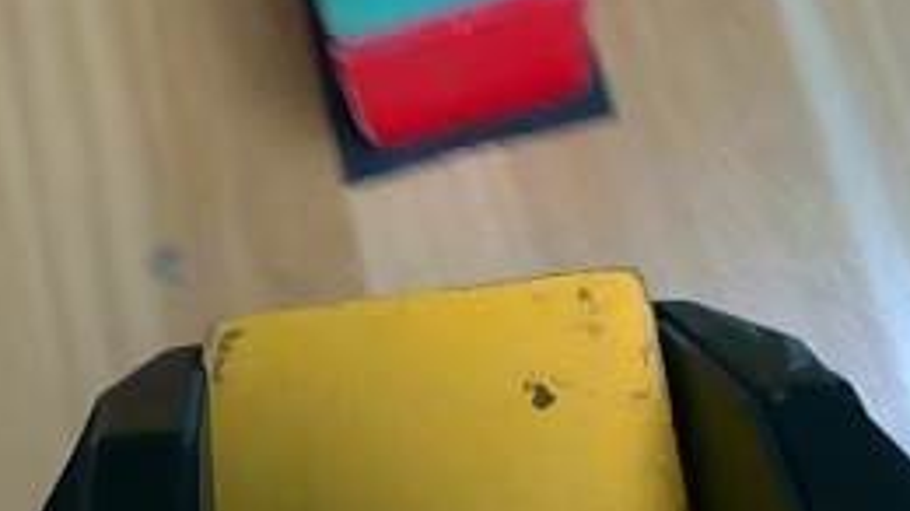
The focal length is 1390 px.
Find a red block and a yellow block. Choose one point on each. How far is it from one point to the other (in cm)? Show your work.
Red block: at (512, 54), depth ≈ 22.4 cm
Yellow block: at (449, 505), depth ≈ 10.8 cm
Difference in the image plane ≈ 6.3 cm
Depth difference = 22.4 − 10.8 = 11.6 cm
Total distance = √(difference in the image plane² + depth difference²) = √(6.3² + 11.6²) = 13.2 cm
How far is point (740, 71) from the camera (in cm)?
23.9
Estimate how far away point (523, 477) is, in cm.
10.8
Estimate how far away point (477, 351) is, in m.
0.11
